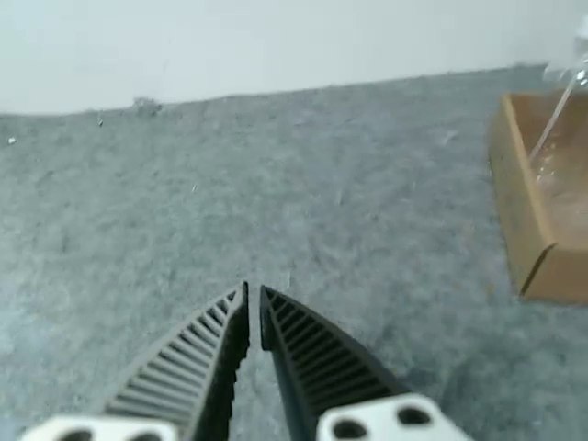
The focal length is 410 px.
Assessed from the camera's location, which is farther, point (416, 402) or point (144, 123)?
point (144, 123)

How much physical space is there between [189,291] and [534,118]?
282 millimetres

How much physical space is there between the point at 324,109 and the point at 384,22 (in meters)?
0.111

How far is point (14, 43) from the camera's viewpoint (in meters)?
0.477

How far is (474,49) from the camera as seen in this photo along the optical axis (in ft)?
1.371

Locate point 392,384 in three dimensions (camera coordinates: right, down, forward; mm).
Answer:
(20, 32, 84)

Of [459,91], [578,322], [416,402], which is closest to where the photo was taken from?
[416,402]

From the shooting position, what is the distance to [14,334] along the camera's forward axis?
0.269 meters

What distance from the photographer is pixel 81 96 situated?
518 millimetres

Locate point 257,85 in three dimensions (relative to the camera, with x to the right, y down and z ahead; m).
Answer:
(-0.040, -0.158, 0.473)

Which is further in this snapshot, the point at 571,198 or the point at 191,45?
the point at 191,45

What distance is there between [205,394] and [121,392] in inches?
0.67

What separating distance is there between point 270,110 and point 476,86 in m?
0.194

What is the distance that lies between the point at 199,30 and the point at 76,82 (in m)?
0.179

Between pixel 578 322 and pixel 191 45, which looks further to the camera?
pixel 191 45

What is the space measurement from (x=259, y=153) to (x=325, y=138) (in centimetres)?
6.0

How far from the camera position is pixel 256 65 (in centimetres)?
46.0

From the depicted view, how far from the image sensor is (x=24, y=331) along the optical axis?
10.65 inches

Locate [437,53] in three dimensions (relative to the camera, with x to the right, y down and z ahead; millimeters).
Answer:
(147, -174, 425)

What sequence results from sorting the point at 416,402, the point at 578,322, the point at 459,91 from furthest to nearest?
the point at 459,91 > the point at 578,322 > the point at 416,402

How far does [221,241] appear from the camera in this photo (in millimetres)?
295

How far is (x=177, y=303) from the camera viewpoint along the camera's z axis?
0.877 feet

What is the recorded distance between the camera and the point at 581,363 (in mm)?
208
